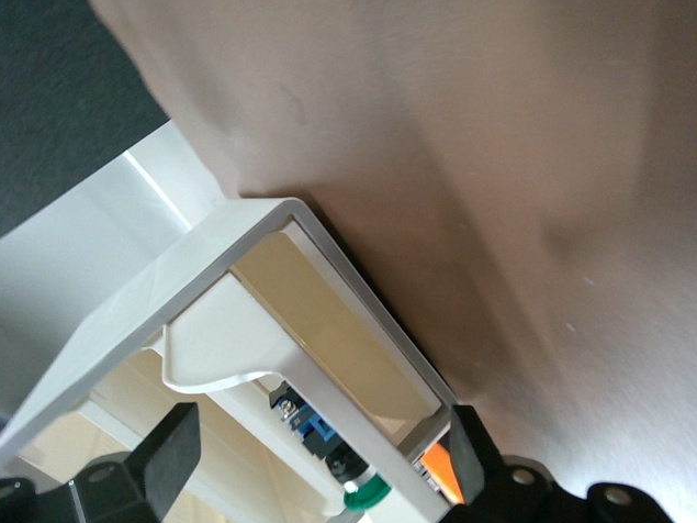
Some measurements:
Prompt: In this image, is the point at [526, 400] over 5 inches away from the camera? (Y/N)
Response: Y

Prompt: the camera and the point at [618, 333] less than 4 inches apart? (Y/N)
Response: N

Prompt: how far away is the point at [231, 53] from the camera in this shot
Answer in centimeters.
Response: The camera is 26.2 centimeters from the point at [231, 53].

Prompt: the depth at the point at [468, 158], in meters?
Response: That's 0.147 meters.

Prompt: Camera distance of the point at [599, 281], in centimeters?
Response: Roughly 13.5 centimeters from the viewpoint.

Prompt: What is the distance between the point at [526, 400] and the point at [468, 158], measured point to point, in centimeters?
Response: 18.6 centimeters

